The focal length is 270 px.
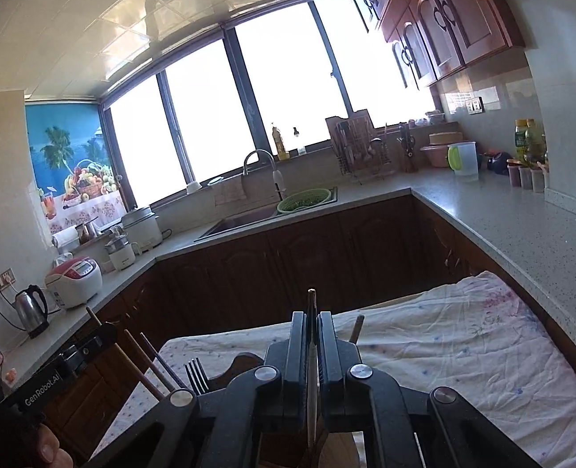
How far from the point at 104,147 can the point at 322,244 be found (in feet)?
6.951

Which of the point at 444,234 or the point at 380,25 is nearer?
the point at 444,234

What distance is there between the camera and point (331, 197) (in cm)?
138.8

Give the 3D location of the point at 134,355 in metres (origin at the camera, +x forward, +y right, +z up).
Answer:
(1.101, -0.776, -0.586)

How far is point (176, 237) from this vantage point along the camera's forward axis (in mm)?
1820

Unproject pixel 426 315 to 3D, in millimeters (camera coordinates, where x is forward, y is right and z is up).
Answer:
(417, 241, -140)

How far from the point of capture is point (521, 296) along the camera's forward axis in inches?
13.67

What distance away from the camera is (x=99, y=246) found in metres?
1.584

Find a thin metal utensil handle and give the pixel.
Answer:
[312, 370]

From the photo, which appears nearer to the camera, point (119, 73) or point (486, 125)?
point (486, 125)

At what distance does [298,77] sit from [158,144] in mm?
1237

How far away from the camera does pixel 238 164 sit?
6.535 ft

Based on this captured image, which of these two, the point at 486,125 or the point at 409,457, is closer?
the point at 409,457

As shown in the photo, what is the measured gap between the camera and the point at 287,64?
170.3cm

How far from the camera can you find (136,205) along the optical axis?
2205 mm

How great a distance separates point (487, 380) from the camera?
0.247m

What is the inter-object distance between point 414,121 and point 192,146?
164.0 cm

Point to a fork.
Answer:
(197, 377)

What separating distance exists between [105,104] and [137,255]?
1.541 meters
